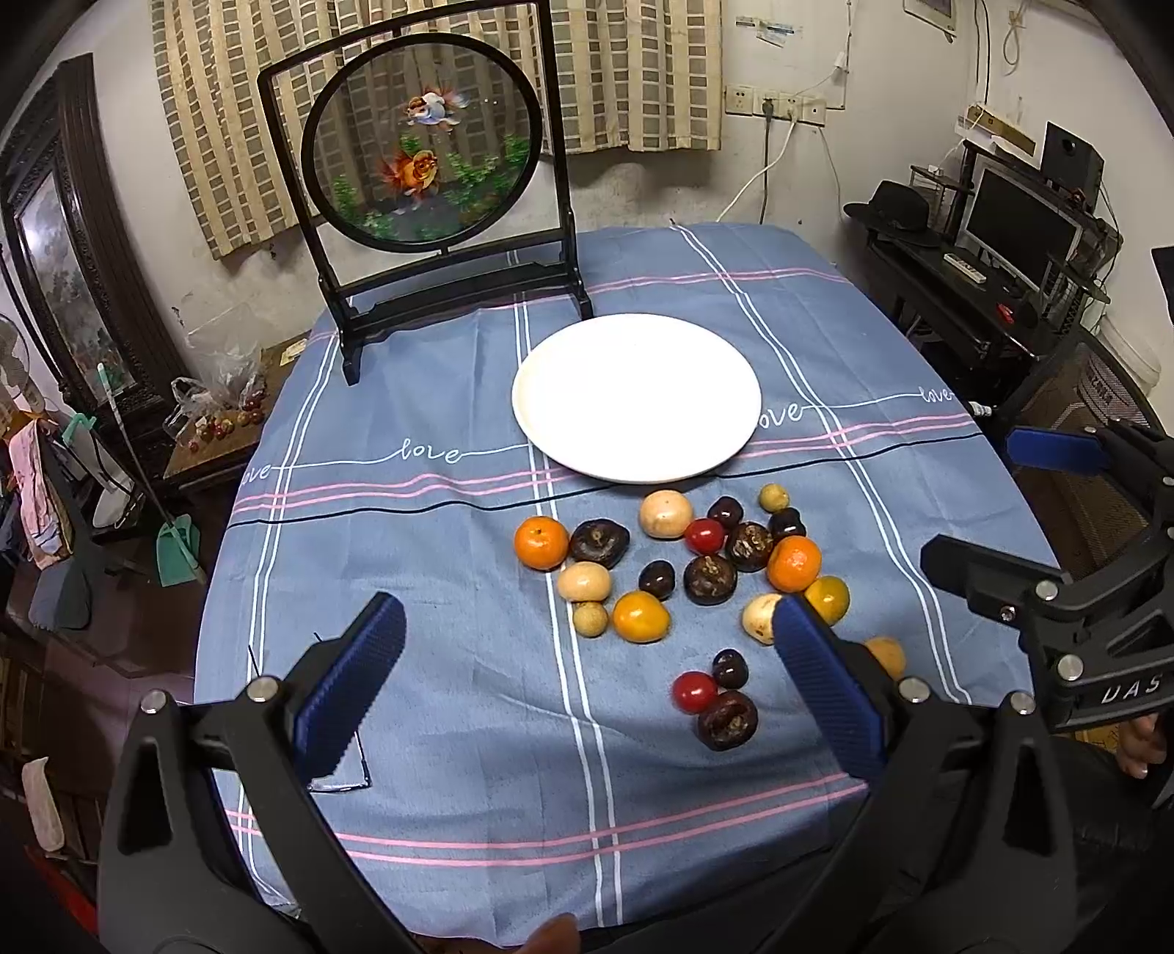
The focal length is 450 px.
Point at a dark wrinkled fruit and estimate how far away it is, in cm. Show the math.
Position in the image: (596, 541)
Endpoints: (572, 534), (626, 548)
Size in the image = sqrt((626 - 572)^2 + (548 - 534)^2) = 56 px
Actual size: about 4.5 cm
Depth = focal length * actual size / size in the image = 450 * 4.5 / 56 = 36.2 cm
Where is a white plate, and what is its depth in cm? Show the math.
Position in the image: (625, 398)
Endpoints: (512, 398), (761, 398)
Size in the image = 761 - 512 = 249 px
Actual size: about 25.9 cm
Depth = focal length * actual size / size in the image = 450 * 25.9 / 249 = 46.8 cm
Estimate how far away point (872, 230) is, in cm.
100.5
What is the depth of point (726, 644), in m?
0.317
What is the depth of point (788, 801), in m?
0.221
